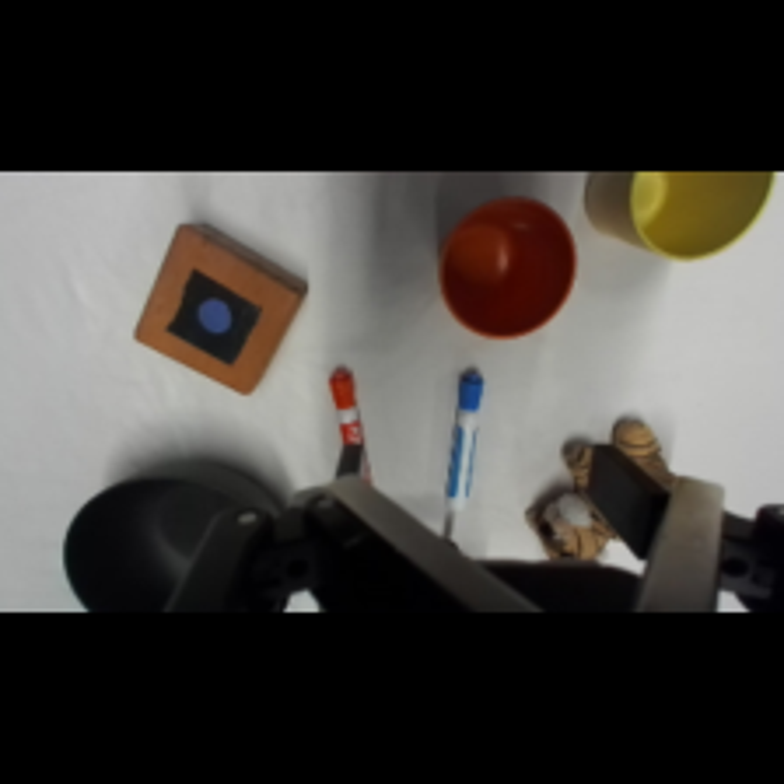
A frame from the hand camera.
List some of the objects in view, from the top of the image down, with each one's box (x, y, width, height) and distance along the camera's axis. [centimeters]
yellow cup: [584, 172, 190, 90]; 29.4 cm
red cup: [441, 200, 137, 140]; 31.4 cm
orange wooden block: [136, 228, 172, 168]; 28.9 cm
red marker: [329, 368, 42, 115]; 33.8 cm
blue marker: [444, 371, 39, 168]; 34.2 cm
tiger plush toy: [525, 420, 151, 140]; 37.4 cm

